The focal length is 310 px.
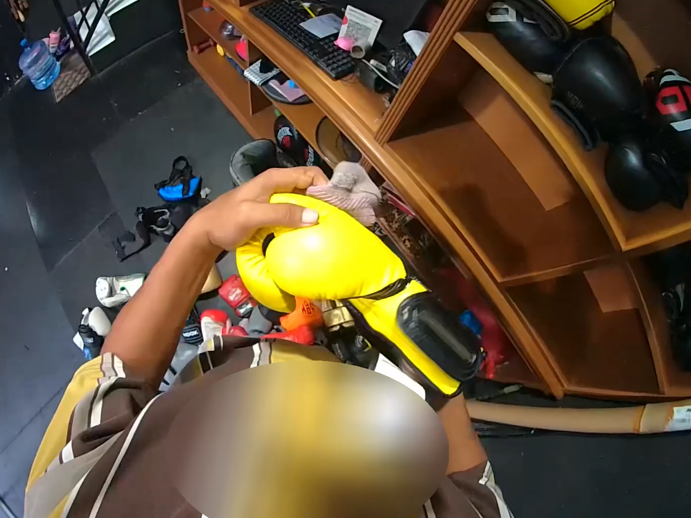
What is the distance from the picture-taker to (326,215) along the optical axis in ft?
0.945

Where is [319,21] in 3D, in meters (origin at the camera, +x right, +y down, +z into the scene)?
(-0.075, -0.742, 0.760)

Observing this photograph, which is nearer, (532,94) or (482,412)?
(532,94)

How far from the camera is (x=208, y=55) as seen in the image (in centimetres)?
145.0

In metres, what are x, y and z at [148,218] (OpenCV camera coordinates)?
(-0.964, -0.181, 1.287)

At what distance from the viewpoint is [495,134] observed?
2.777ft

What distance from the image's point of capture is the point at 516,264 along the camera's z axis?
0.768 m

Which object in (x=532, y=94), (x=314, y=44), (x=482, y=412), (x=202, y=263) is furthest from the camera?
(x=482, y=412)

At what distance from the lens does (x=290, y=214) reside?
0.834 feet

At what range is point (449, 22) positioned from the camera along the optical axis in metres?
0.368

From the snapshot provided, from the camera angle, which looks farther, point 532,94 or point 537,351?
point 537,351

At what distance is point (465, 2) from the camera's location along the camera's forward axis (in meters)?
0.320

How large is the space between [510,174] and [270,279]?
0.835m

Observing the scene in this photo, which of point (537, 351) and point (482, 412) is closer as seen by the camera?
point (537, 351)

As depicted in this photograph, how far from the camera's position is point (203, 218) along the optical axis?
0.270m

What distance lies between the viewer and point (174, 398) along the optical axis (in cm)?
22.2

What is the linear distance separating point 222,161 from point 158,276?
1388 millimetres

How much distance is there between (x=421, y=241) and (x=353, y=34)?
29.03 inches

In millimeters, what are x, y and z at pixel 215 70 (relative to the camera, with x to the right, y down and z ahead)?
(-766, -1100, 1452)

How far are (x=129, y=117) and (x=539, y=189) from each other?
2161 mm

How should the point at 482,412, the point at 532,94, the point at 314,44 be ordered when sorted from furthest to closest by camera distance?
the point at 482,412 > the point at 314,44 > the point at 532,94

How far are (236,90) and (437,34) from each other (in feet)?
4.581

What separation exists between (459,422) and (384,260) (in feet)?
0.772
